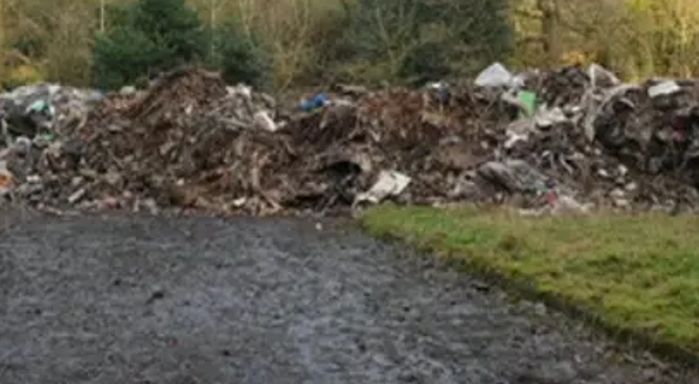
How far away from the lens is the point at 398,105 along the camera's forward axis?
17.8 metres

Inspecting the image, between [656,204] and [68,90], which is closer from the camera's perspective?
[656,204]

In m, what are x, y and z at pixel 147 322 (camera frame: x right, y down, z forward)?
(-1.62, 1.05, 7.95)

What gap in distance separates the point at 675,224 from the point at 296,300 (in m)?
5.54

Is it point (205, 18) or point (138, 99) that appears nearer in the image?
point (138, 99)

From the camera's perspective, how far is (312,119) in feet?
59.7

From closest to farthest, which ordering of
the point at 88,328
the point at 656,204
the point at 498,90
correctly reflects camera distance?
the point at 88,328 < the point at 656,204 < the point at 498,90

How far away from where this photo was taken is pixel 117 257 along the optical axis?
37.7 feet

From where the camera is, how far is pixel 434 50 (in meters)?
27.7

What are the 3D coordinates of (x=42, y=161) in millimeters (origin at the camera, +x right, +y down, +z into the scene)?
(-5781, -584, 18569)

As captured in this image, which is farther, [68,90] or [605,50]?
[605,50]

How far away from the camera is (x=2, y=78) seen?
1172 inches

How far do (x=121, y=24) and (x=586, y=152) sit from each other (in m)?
15.4

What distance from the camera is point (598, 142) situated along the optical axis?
1692 cm

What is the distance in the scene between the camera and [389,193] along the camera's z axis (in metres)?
16.1

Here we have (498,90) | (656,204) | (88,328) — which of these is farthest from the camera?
(498,90)

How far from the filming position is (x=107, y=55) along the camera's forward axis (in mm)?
26581

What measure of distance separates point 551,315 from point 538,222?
13.9 feet

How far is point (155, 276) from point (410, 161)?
7.65 metres

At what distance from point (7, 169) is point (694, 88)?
12437 mm

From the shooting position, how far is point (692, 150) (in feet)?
52.2

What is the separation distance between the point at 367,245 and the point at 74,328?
5393 mm

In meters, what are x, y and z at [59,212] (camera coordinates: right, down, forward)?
(-4.76, 0.34, 16.24)
